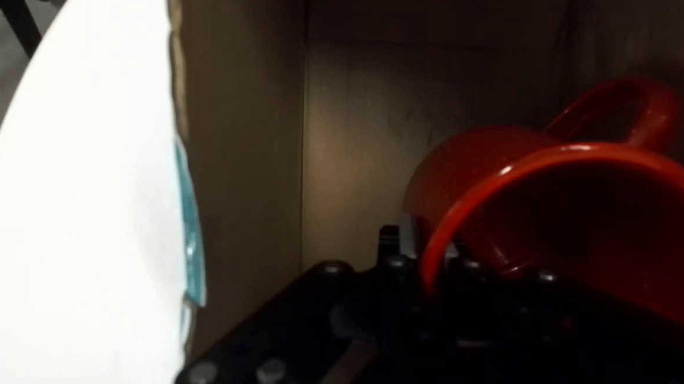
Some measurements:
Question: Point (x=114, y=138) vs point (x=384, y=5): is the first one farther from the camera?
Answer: yes

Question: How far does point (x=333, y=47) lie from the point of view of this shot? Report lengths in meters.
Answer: From the lens, point (x=333, y=47) is about 0.258 metres away.

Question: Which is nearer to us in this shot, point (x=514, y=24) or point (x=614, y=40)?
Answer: Checking point (x=514, y=24) against point (x=614, y=40), the one with less depth is point (x=614, y=40).

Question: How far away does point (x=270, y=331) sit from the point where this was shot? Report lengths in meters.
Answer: The picture puts point (x=270, y=331) at a depth of 0.095 metres.

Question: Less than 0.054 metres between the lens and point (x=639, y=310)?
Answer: no

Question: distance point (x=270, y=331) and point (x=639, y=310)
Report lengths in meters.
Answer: The straight-line distance between point (x=270, y=331) and point (x=639, y=310) is 0.092 metres.

